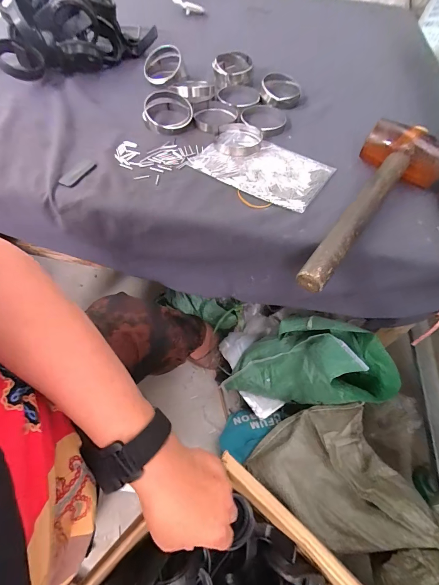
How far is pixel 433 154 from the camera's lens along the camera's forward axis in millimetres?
353

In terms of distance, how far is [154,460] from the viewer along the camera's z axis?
0.24 metres

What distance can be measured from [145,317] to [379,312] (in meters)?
0.32

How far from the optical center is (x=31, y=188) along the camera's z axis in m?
0.37

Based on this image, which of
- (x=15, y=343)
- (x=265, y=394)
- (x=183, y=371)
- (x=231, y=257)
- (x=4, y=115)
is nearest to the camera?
(x=15, y=343)

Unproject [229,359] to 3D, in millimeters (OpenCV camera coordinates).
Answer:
(22, 142, 625)

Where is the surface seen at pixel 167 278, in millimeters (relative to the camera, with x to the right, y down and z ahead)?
(-80, -22, 455)

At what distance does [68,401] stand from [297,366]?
0.43 meters

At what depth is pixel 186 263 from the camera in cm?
41.8

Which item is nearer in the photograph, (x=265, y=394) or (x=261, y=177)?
(x=261, y=177)

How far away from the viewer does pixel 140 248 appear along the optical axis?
407 mm

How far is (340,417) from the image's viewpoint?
1.687 feet

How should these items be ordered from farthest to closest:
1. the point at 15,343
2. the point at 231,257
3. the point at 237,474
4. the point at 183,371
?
the point at 183,371 → the point at 231,257 → the point at 237,474 → the point at 15,343

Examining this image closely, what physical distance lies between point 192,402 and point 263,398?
0.19 m

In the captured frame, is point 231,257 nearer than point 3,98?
Yes

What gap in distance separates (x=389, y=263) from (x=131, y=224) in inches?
12.26

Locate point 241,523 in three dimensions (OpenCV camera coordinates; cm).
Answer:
(3.4, 36.0, 45.7)

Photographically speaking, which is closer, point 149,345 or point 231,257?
point 149,345

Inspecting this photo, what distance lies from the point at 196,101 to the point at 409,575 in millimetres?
785

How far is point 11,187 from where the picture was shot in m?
0.37

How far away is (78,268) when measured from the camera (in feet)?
1.99

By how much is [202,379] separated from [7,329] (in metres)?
0.57

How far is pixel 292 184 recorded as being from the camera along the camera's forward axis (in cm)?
38.6
